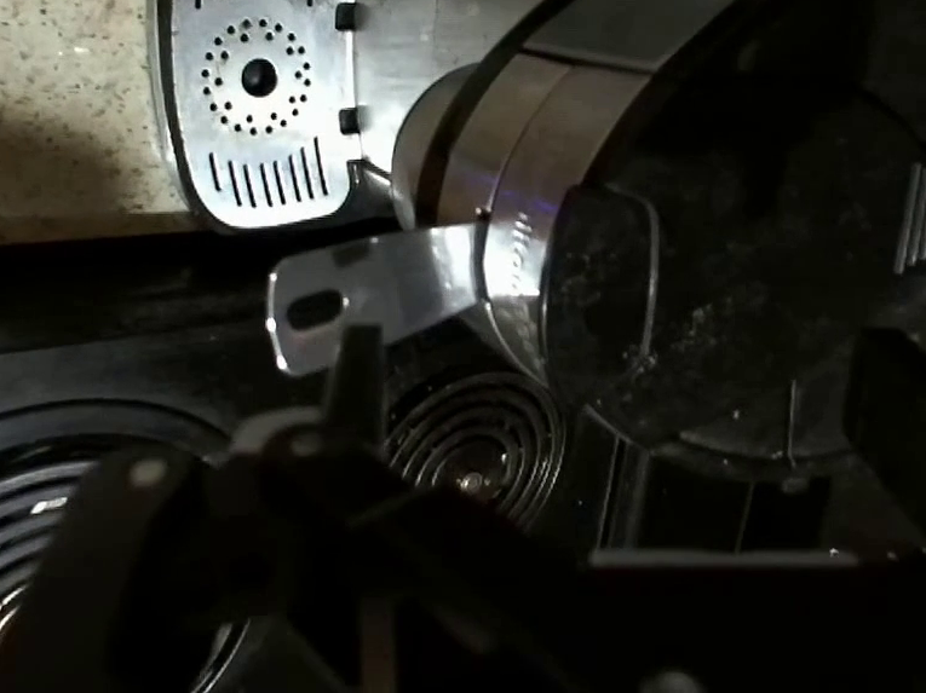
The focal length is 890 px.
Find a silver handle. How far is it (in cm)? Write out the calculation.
Location: (390, 279)
Edges: (364, 239), (393, 342)
Span in the image = √((393 − 364)² + (342 − 239)²) = 107 px
True span ≈ 2.4 cm
Distance from the camera = focal length × true span / span in the image = 890 × 2.4 / 107 = 20.0 cm
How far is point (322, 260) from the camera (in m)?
0.184
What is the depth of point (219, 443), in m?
0.446
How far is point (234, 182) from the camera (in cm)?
45.2
